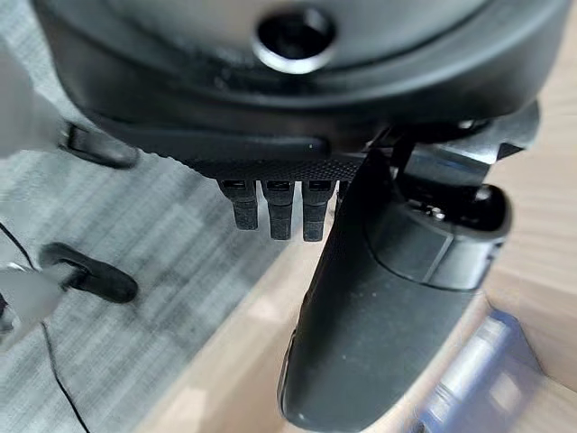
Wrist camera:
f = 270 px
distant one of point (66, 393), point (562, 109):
point (66, 393)
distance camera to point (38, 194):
0.512 metres
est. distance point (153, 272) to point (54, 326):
0.216 metres
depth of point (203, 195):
0.611 metres
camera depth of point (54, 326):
0.562 metres
